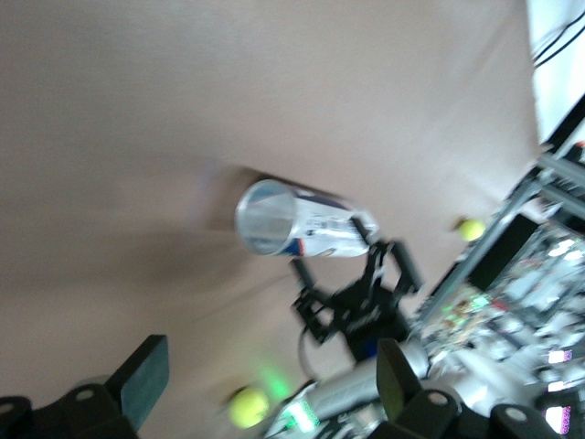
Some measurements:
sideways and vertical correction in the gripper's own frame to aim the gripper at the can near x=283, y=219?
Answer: 0.2 cm left and 5.0 cm up
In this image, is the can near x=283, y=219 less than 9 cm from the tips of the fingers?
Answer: no
